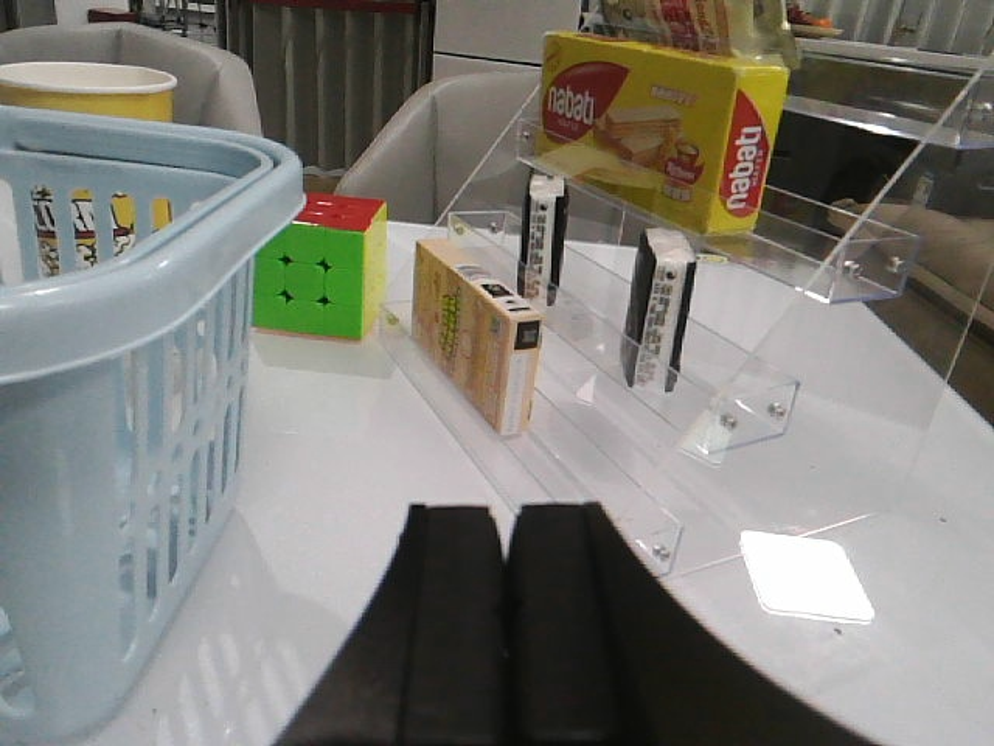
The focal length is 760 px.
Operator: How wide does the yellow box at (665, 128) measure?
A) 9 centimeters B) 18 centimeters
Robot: A
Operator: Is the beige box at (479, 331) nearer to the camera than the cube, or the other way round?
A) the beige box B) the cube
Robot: A
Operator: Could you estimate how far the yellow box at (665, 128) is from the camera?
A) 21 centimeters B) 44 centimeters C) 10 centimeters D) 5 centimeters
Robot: B
